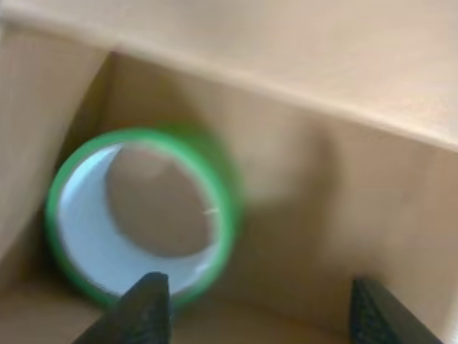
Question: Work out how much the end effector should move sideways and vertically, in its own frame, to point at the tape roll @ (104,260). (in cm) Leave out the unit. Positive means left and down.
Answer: [+8.5, +9.9]

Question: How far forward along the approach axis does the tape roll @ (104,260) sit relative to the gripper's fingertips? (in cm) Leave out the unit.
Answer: 12.4

